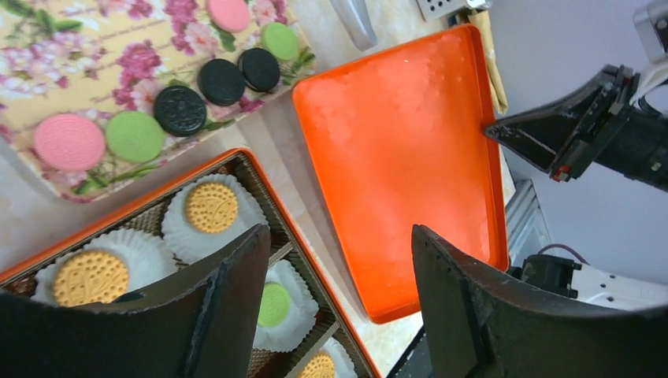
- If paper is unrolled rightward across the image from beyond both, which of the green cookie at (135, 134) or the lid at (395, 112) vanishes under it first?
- The green cookie.
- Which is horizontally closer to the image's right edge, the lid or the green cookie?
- The lid.
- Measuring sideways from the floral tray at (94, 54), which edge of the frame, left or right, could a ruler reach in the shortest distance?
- Left.
